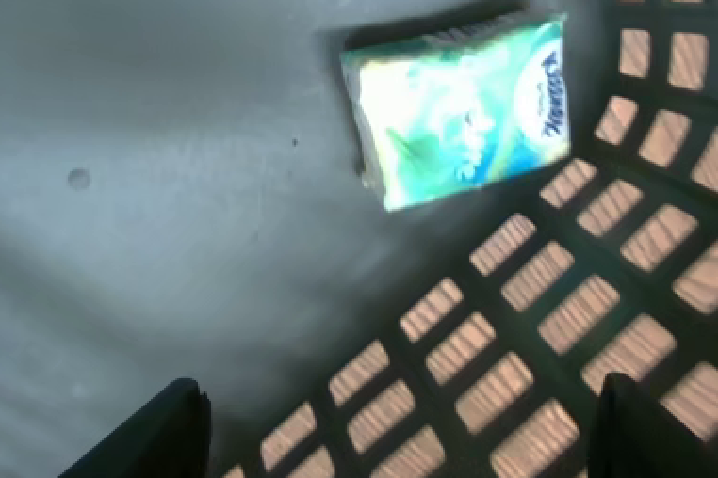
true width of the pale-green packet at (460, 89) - 7.0 centimeters
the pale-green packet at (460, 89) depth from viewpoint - 19.6 centimeters
